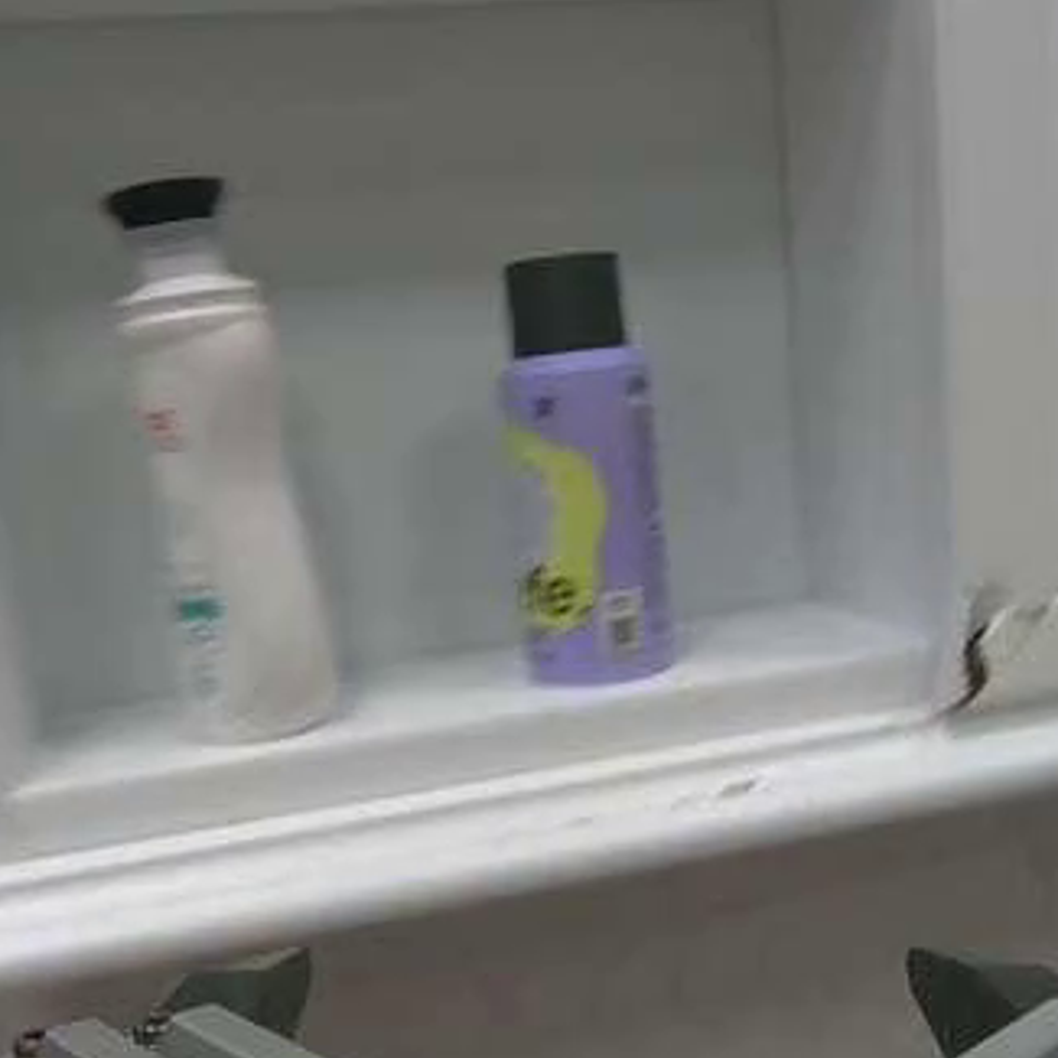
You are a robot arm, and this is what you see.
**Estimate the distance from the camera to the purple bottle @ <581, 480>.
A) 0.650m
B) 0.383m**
B

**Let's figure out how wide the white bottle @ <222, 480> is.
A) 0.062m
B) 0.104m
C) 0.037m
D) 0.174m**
C

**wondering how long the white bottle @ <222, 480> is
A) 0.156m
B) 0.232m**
A

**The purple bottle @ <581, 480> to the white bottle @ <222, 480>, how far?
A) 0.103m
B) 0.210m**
A

